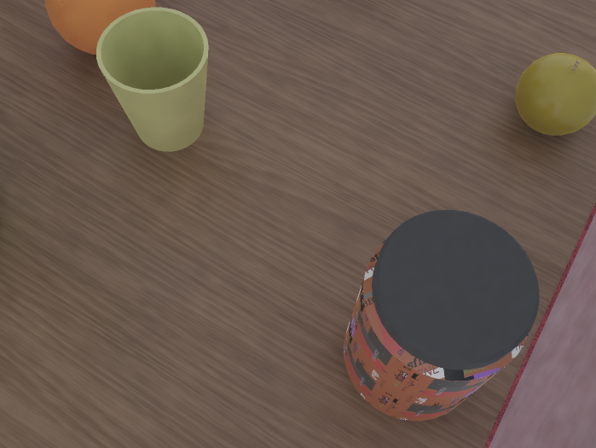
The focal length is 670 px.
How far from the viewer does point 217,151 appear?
50.4cm

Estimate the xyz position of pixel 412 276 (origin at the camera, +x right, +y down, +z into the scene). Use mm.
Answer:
(55, 26, 322)

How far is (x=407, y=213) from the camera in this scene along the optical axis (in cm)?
48.6

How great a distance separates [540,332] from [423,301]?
916mm

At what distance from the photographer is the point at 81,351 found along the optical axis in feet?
1.42

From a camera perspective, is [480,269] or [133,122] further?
[133,122]

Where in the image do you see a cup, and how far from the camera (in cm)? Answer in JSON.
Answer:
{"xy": [154, 64], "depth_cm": 49.1}

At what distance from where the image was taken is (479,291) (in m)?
0.32

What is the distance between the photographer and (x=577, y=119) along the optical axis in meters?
0.48

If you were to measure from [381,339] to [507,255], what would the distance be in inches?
2.94

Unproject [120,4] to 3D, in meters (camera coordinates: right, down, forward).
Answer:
(-0.129, -0.160, 0.486)

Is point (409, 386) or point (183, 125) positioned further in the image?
point (183, 125)

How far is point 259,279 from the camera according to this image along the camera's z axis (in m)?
0.46

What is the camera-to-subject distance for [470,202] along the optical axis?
1.613ft

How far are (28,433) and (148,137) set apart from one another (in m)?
0.21

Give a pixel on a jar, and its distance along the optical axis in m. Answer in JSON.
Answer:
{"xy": [438, 313], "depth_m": 0.314}

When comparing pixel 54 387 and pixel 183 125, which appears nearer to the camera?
pixel 54 387

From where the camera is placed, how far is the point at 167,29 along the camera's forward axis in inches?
18.34
